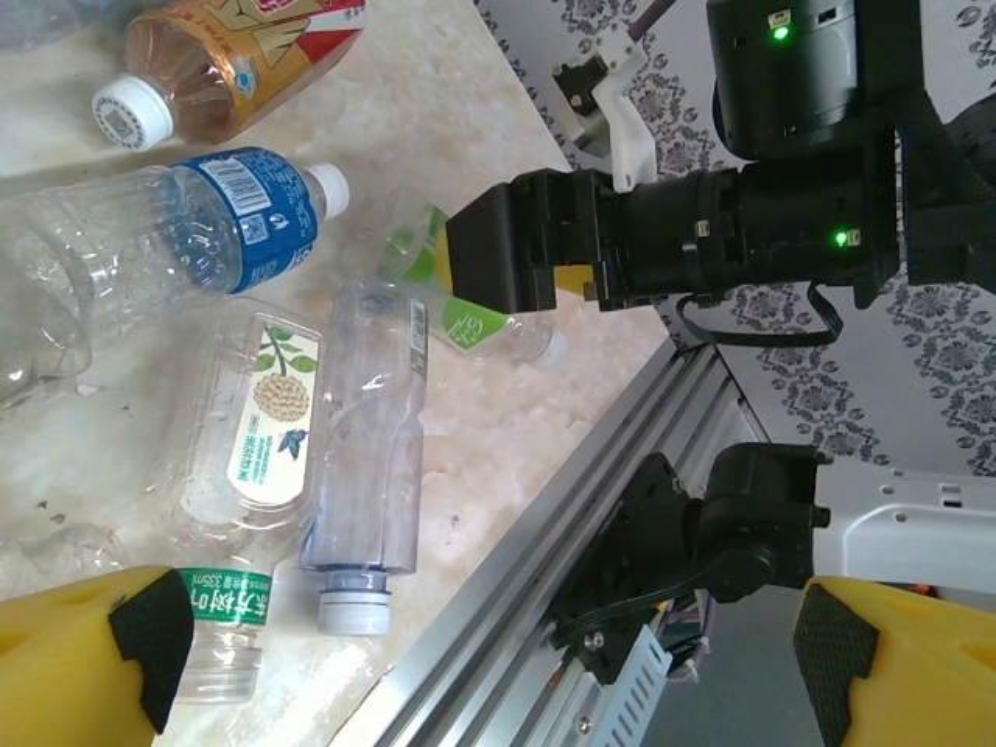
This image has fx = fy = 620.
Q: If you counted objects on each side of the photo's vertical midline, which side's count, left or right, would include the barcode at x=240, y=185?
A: left
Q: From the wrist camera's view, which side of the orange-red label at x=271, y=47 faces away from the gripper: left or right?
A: left
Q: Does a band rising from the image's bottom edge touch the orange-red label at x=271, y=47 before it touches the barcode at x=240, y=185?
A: no
